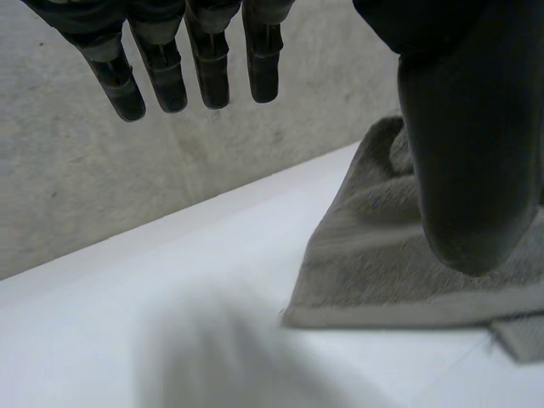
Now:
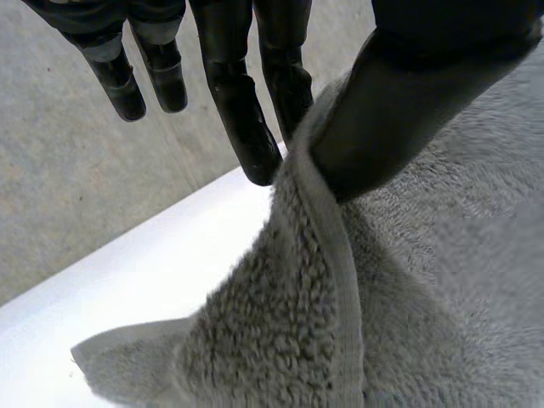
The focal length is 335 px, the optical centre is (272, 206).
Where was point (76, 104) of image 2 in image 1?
[66, 87]
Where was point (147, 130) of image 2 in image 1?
[144, 129]
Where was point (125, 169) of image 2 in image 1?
[112, 168]
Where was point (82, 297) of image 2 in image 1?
[6, 319]
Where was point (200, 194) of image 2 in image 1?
[194, 209]
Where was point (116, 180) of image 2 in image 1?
[100, 180]
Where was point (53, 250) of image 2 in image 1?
[11, 249]
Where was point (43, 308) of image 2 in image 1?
out of view
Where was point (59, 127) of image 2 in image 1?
[42, 110]
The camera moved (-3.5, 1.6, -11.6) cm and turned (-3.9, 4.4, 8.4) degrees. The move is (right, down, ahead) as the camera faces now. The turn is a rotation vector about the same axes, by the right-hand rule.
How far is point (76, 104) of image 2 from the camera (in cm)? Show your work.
Same point in image 1: (66, 87)
Lens distortion: small
With the camera's turn undone = (66, 87) rotated by (3.9, -4.4, -8.4) degrees = (4, 90)
Disparity in x = 4 − 76 = -72 px
Pixels from centre = 4 − 272 = -268 px
Depth = (focal length × move right − pixels from centre × move ahead) ÷ disparity = (335 × (-3.5) − (-268) × (-11.6)) ÷ (-72) = (-1172.5 − 3108.8) ÷ (-72) = -4281.3 ÷ (-72) = 59.5 cm
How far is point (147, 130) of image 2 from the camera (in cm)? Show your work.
Same point in image 1: (144, 129)
Lens distortion: small
With the camera's turn undone = (144, 129) rotated by (3.9, -4.4, -8.4) degrees = (99, 124)
Disparity in x = 99 − 147 = -48 px
Pixels from centre = 99 − 272 = -173 px
Depth = (focal length × move right − pixels from centre × move ahead) ÷ disparity = (335 × (-3.5) − (-173) × (-11.6)) ÷ (-48) = (-1172.5 − 2006.8) ÷ (-48) = -3179.3 ÷ (-48) = 66.2 cm
